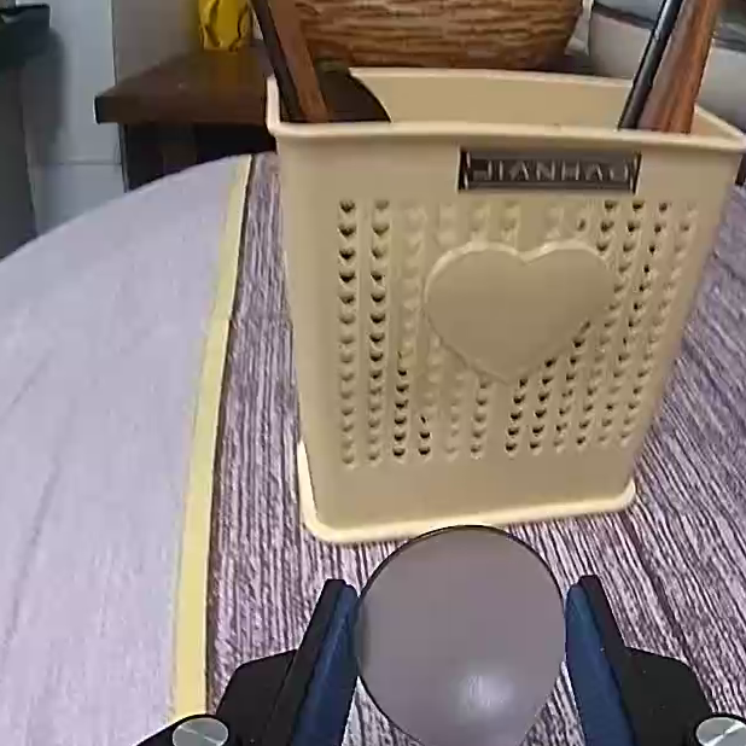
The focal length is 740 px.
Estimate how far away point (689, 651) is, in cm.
24.2
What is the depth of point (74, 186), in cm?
92.3
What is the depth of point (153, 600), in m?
0.237
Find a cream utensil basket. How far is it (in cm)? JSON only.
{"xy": [497, 261], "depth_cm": 20.9}
